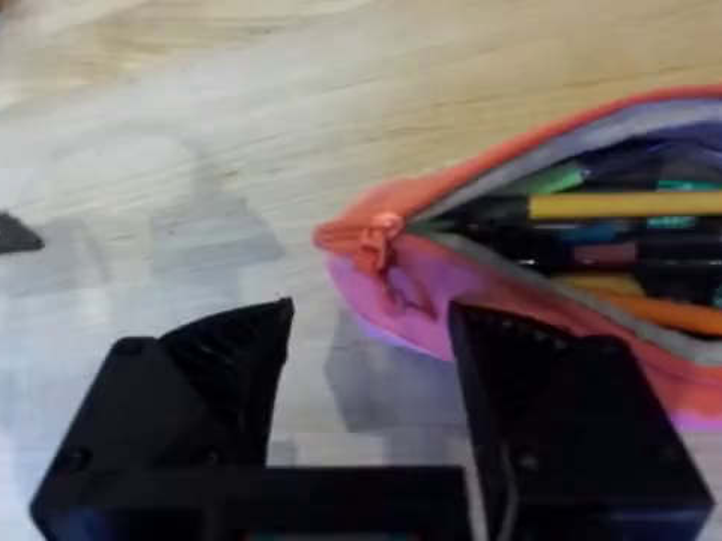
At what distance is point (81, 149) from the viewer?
0.362 metres

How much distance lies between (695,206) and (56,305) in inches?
14.07

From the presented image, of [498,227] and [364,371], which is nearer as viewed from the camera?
[498,227]

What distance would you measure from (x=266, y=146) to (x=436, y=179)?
0.142 meters

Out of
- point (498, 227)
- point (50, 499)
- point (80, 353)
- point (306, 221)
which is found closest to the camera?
point (50, 499)

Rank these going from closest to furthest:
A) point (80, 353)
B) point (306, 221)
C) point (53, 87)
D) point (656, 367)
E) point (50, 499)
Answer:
point (50, 499), point (656, 367), point (306, 221), point (80, 353), point (53, 87)

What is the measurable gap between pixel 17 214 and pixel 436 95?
291 mm

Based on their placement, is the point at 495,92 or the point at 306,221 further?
the point at 306,221

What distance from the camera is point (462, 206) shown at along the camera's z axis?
0.706 ft

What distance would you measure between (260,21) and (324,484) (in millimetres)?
301

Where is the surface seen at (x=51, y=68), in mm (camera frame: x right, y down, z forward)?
(-214, -140, 379)

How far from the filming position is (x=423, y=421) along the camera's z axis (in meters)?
0.271

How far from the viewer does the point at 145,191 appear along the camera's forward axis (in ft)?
1.120

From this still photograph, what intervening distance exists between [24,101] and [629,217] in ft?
1.287

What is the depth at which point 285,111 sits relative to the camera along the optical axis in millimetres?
316

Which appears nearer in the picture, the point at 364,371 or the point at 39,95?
the point at 364,371

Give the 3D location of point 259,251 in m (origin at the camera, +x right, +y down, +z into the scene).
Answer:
(-0.057, -0.011, 0.311)

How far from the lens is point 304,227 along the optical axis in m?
0.304

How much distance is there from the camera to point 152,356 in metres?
0.145

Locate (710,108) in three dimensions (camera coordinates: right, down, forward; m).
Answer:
(0.105, -0.049, 0.163)

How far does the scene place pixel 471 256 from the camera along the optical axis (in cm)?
21.1

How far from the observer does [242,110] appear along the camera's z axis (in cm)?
32.6

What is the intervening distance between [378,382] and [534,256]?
0.106 metres
